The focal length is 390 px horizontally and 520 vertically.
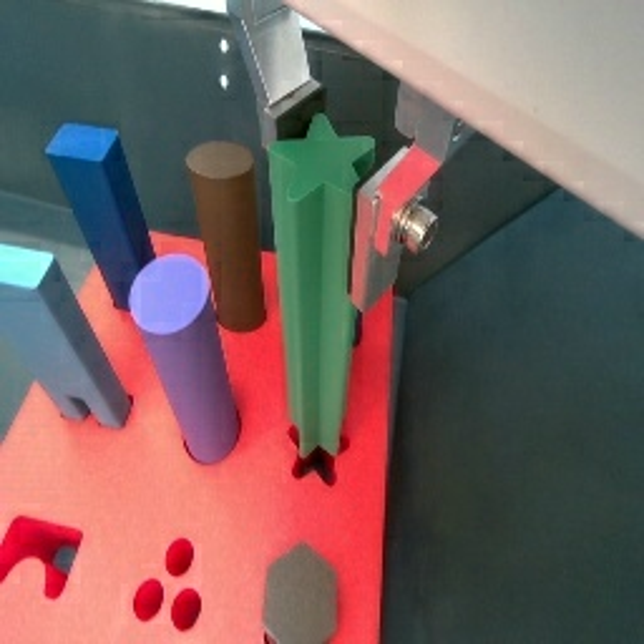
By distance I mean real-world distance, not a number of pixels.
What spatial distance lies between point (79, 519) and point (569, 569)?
0.248 meters

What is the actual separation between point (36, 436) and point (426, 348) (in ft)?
0.881

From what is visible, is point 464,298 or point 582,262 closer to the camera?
point 582,262

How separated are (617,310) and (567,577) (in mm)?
108

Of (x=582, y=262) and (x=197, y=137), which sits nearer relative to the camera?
(x=582, y=262)

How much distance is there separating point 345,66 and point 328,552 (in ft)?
0.777

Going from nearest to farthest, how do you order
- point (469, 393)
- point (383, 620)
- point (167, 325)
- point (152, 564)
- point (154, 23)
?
point (167, 325) < point (152, 564) < point (383, 620) < point (469, 393) < point (154, 23)

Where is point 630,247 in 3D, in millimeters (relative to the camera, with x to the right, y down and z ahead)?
(176, -31, 217)

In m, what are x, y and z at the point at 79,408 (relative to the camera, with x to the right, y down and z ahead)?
(-0.141, 0.039, 0.234)

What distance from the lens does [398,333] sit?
0.338 m

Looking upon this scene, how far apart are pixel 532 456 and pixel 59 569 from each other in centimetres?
26.5

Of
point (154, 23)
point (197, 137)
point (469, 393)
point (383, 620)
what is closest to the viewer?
point (383, 620)

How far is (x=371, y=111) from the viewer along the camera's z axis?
285 mm

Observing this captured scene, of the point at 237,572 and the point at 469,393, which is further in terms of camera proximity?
the point at 469,393

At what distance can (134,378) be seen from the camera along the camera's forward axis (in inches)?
10.07

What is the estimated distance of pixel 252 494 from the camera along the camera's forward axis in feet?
0.737

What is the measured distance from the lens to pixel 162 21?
11.48 inches

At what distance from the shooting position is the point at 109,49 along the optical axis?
311 mm

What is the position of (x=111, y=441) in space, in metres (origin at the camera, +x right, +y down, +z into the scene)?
(-0.123, 0.054, 0.236)

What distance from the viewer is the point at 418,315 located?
0.332m

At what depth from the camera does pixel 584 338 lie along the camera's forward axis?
21.5 cm

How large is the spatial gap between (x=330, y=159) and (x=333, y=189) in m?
0.013

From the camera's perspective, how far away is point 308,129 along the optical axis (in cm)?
15.6
